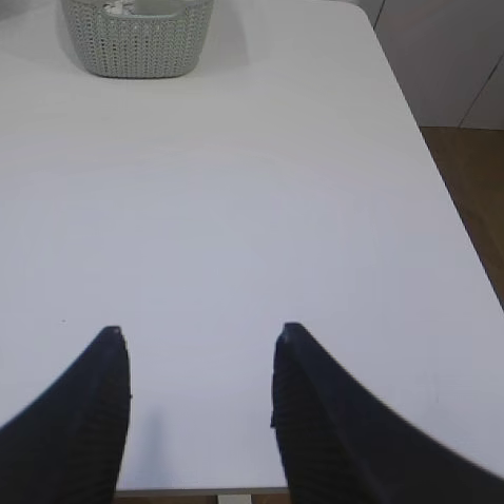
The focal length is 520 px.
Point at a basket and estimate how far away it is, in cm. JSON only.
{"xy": [154, 42], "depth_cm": 50.4}
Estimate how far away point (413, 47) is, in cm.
142.5
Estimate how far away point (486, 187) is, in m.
1.512
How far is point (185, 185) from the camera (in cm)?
45.7
